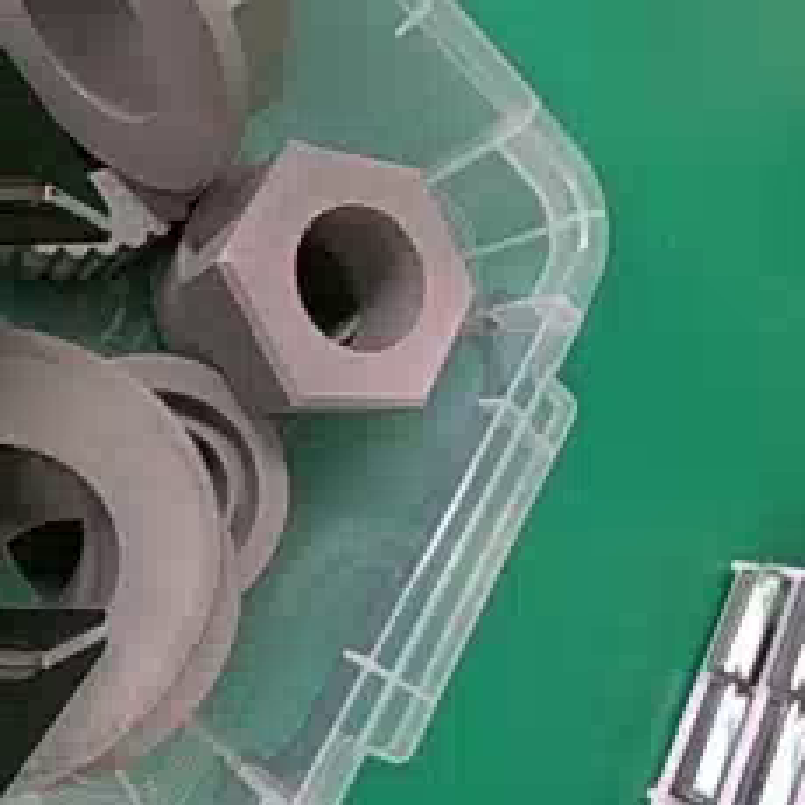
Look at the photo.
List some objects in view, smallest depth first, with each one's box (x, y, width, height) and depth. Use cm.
gray plastic ring: [116, 354, 174, 234], 27.3 cm
gray hex nut: [158, 144, 314, 269], 31.3 cm

